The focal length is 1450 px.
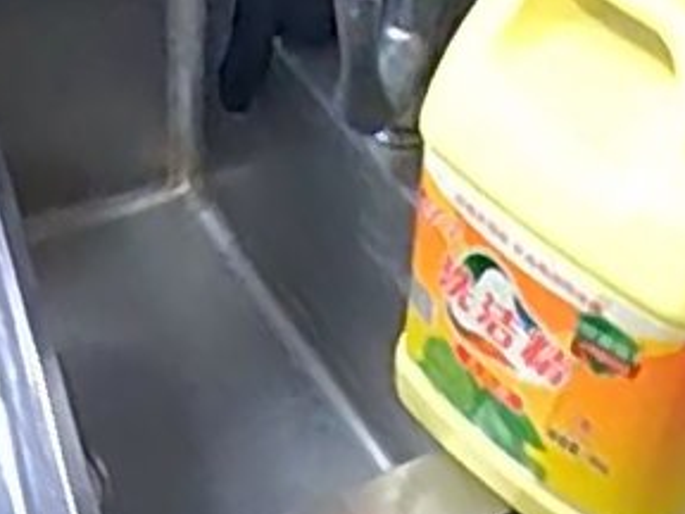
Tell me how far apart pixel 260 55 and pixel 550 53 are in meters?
0.503

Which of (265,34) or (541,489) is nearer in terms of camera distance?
(541,489)

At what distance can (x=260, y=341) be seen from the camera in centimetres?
116.1

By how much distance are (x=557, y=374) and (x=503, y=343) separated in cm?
3.5

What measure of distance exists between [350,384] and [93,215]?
0.970ft

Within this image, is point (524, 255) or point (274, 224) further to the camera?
point (274, 224)

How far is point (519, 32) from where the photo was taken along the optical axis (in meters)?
0.651

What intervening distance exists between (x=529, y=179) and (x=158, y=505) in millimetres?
584

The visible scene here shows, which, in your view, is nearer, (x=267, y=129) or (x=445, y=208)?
(x=445, y=208)

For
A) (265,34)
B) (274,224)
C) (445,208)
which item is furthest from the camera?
(274,224)

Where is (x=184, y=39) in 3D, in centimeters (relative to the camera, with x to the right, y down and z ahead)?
(-12.9, -17.7, 118.2)

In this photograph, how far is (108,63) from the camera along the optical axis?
46.75 inches

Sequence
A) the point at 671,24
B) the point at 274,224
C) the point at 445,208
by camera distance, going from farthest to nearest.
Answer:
1. the point at 274,224
2. the point at 445,208
3. the point at 671,24

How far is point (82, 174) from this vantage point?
1245 mm

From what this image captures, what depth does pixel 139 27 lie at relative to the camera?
1.183m

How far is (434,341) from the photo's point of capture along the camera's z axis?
0.750 metres

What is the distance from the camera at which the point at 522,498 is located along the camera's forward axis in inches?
29.81

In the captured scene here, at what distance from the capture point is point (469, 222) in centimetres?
67.4

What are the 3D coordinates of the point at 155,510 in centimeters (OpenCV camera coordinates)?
(-14.6, 19.8, 113.6)

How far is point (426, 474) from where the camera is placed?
2.560 feet

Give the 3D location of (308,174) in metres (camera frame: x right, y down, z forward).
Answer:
(-0.028, -0.066, 1.170)

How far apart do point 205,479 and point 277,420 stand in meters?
0.072

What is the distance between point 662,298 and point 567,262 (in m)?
0.052
